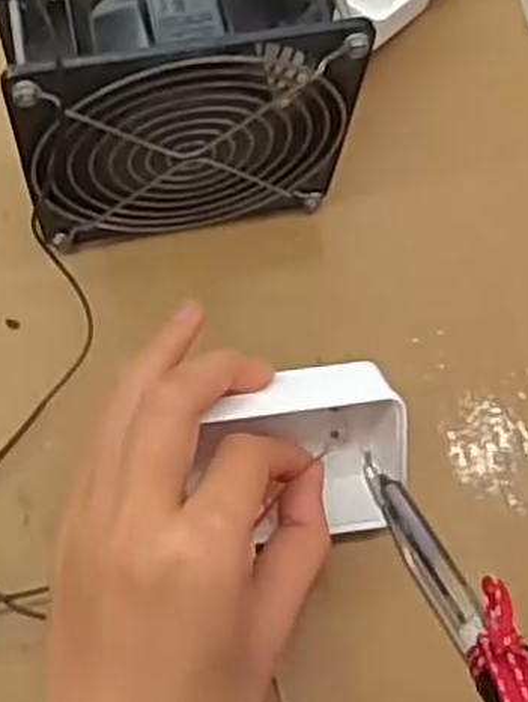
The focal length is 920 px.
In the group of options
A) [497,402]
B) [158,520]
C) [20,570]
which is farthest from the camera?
[497,402]

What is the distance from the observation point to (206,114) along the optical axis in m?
0.31

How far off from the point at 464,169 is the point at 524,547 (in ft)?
0.52

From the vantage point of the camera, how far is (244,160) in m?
0.34

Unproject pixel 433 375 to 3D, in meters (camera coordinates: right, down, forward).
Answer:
(0.066, 0.008, 0.371)

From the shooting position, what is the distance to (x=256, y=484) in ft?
0.94

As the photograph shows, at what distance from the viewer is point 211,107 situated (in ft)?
0.99

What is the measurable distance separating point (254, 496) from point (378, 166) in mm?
177

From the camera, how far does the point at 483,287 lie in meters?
0.39

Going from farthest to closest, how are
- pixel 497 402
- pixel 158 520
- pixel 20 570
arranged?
pixel 497 402
pixel 20 570
pixel 158 520

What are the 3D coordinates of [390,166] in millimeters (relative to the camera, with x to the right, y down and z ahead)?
(56, -81, 401)

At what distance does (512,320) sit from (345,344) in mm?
70

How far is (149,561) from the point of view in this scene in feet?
0.87

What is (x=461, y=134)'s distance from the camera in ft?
1.35

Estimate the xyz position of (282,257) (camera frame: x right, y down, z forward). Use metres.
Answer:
(0.007, -0.039, 0.380)

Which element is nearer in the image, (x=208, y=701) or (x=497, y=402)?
(x=208, y=701)

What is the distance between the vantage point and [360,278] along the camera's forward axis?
0.38 meters

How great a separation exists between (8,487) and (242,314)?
0.11 metres

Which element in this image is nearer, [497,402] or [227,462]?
[227,462]

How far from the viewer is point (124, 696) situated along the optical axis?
0.27 metres

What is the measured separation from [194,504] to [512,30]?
28.4 centimetres

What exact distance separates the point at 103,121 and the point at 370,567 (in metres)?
0.18
